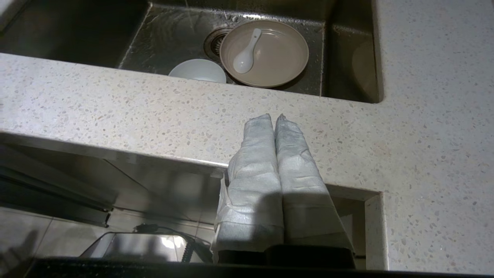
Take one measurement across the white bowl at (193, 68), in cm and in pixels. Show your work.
True size ≈ 10.7 cm
Edges: (176, 66), (224, 72)
Size in pixels = sqrt((224 - 176)^2 + (72 - 66)^2) = 48 px
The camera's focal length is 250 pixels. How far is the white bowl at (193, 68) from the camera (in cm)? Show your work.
Depth = focal length * true size / size in pixels = 250 * 10.7 / 48 = 55.7 cm
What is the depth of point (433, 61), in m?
0.319
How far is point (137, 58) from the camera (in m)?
0.623
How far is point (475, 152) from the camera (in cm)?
26.3
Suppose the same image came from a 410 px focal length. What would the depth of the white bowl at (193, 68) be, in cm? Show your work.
Depth = focal length * true size / size in pixels = 410 * 10.7 / 48 = 91.4 cm
